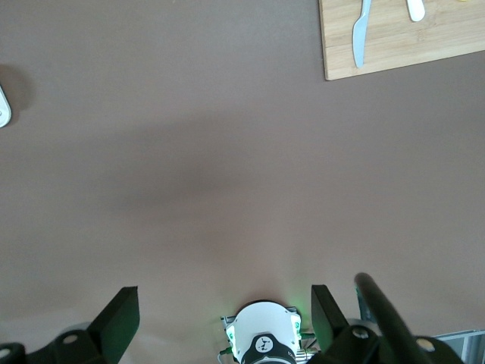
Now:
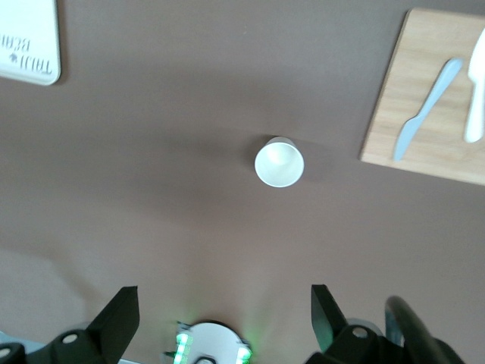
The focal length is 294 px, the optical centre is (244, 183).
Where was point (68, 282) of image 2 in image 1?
hidden
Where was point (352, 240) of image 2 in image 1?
[351, 162]
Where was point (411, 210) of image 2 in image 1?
[392, 110]
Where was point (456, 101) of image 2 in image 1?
out of view
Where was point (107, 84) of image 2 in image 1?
[62, 103]
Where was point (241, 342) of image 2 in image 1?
[288, 311]
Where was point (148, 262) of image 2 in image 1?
[169, 269]
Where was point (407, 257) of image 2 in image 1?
[407, 157]
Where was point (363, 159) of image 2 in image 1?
[330, 78]
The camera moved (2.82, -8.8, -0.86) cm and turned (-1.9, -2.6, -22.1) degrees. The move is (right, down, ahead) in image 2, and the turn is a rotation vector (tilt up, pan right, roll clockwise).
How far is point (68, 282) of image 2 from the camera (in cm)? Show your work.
In image 1: hidden, so can't triangulate
Depth ≈ 76.1 cm
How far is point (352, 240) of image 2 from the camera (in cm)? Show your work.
In image 1: (351, 162)
Lens distortion: small
Corrected for the turn = (351, 162) rotated by (1.9, 2.6, 22.1) degrees = (368, 197)
Disparity in y = 197 − 240 = -43 px
Pixels from centre = 197 − 183 = 14 px
Depth = (focal length × move down − pixels from centre × move ahead) / disparity = (294 × (-8.8) − 14 × (-0.86)) / (-43) = (-2587.2 − (-12.04)) / (-43) = -2575.16 / (-43) = 59.9 cm
